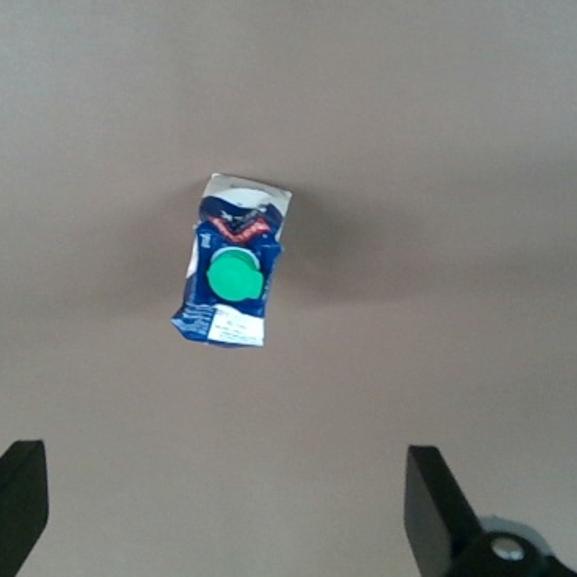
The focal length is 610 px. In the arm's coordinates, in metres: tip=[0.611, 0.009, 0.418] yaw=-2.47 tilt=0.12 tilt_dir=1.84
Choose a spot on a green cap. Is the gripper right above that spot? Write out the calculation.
Green cap: pixel (234, 275)
Going straight down, the gripper lands at: (269, 248)
Error right in the image: about -0.020 m
Error up in the image: about -0.014 m
Image right, in the arm's axes = (cos(yaw), sin(yaw)) = (cos(-2.47), sin(-2.47)) = (-0.783, -0.622)
Image up, in the arm's axes = (-sin(yaw), cos(yaw)) = (0.622, -0.783)
Move = error right * image right + error up * image up = -0.020 * (-0.783, -0.622) + (-0.014) * (0.622, -0.783) = (0.007, 0.023) m
New position = tip + move = (0.611, 0.009) + (0.007, 0.023) = (0.618, 0.032) m
Distance to move = sqrt(0.007^2 + 0.023^2) = 0.024 m
Lined up (within 0.02 m)? 0.024 >= 0.02, so no
